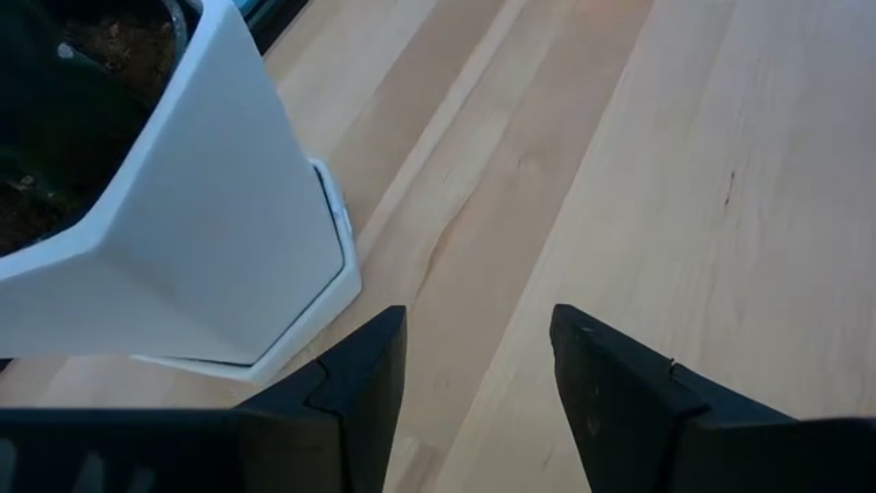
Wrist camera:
1. need to line the fingers up with the pot seen at column 192, row 247, which way, left or right? Tell me briefly.
Left, no doubt.
2. How far must the end effector move forward until its tips are level with the pot seen at column 192, row 247? Tell me briefly.
1.8 centimeters in the pointing direction.
